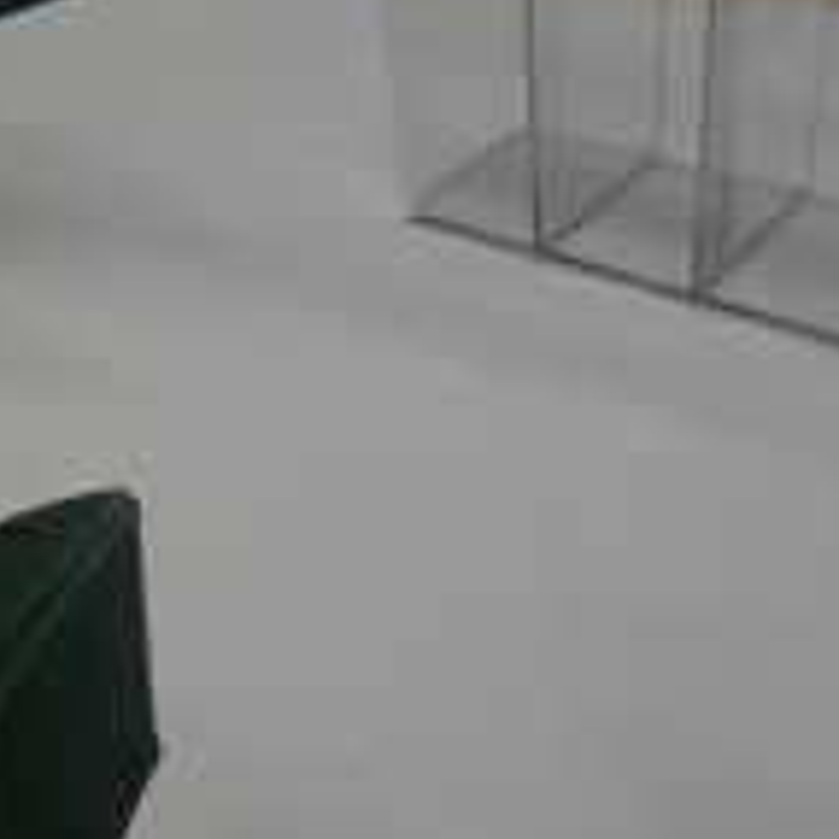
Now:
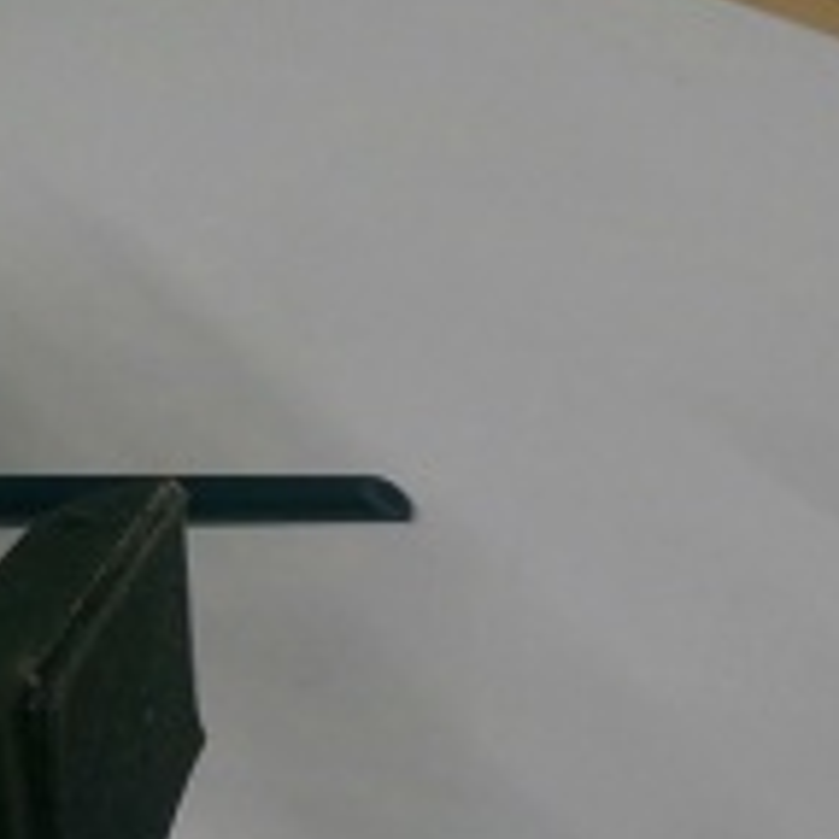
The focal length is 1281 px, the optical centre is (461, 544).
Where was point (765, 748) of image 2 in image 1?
[164, 469]
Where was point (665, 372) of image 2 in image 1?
[96, 210]
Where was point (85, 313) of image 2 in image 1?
out of view
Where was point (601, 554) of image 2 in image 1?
[24, 361]
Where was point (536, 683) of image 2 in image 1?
out of view
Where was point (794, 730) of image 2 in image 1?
[191, 450]
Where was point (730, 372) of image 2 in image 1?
[156, 198]
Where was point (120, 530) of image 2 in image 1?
on the gripper
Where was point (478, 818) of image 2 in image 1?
out of view
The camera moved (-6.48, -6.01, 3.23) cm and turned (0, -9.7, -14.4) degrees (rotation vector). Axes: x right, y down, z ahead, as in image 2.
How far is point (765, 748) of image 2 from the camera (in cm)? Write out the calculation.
In image 1: (164, 469)
Lens distortion: small
Corrected for the turn = (164, 469) rotated by (0, 9.7, 14.4) degrees = (411, 428)
Shift in x = 411 − 765 = -354 px
Pixels from centre = 411 − 461 = -50 px
Depth = (focal length × move right − pixels from centre × move ahead) / shift = (1281 × (-6.48) − (-50) × 3.23) / (-354) = (-8300.88 − (-161.5)) / (-354) = -8139.38 / (-354) = 23.0 cm
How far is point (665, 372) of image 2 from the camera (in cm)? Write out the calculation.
In image 1: (96, 210)
Lens distortion: small
Corrected for the turn = (96, 210) rotated by (0, 9.7, 14.4) degrees = (410, 168)
Shift in x = 410 − 665 = -255 px
Pixels from centre = 410 − 461 = -51 px
Depth = (focal length × move right − pixels from centre × move ahead) / shift = (1281 × (-6.48) − (-51) × 3.23) / (-255) = (-8300.88 − (-164.73)) / (-255) = -8136.15 / (-255) = 31.9 cm
